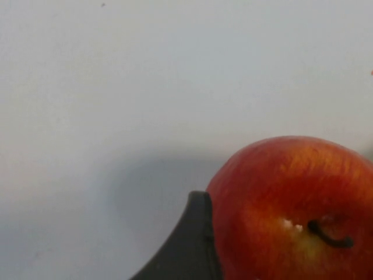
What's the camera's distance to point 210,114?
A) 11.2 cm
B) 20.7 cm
B
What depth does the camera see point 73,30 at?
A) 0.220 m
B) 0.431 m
A
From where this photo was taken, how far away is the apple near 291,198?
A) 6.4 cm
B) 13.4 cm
B
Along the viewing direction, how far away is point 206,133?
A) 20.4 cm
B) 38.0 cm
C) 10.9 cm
A
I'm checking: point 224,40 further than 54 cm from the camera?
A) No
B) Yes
A
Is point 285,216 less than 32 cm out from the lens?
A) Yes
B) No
A
